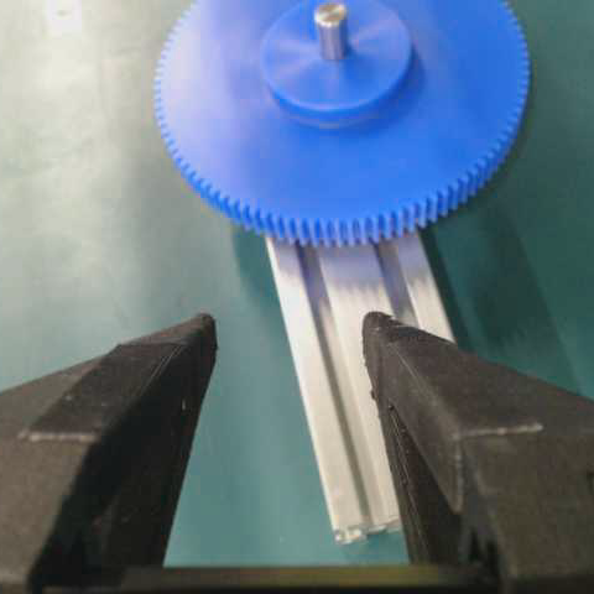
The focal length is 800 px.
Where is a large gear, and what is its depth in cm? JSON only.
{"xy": [314, 149], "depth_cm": 30.2}
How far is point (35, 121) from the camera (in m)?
0.40
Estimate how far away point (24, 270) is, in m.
0.36
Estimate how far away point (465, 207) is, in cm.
34.4
